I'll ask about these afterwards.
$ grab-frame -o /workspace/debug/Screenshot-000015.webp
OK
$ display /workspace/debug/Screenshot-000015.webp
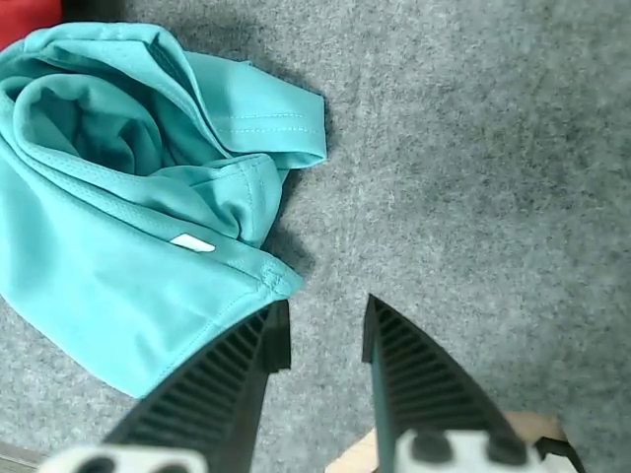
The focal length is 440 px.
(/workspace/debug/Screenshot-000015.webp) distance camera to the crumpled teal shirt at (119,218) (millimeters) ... 168
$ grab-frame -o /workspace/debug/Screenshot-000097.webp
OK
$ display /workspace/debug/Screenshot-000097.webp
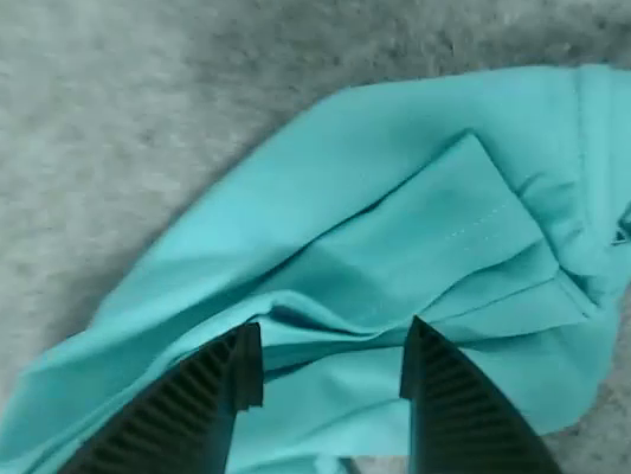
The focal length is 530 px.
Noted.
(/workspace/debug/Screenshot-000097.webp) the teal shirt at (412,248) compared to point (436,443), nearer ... point (436,443)
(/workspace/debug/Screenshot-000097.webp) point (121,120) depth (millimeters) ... 187
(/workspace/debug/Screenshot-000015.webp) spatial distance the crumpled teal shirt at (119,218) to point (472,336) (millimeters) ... 171
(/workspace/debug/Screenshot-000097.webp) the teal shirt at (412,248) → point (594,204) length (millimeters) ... 55
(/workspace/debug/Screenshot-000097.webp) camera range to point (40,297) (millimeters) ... 201
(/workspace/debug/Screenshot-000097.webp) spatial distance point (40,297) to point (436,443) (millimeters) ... 169
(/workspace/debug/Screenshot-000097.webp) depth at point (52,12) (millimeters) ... 180
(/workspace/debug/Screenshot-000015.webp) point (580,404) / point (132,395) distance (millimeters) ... 230
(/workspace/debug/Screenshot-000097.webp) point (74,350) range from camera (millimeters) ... 182
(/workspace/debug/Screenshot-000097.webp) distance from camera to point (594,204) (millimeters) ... 167
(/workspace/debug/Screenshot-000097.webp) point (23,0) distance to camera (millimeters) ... 179
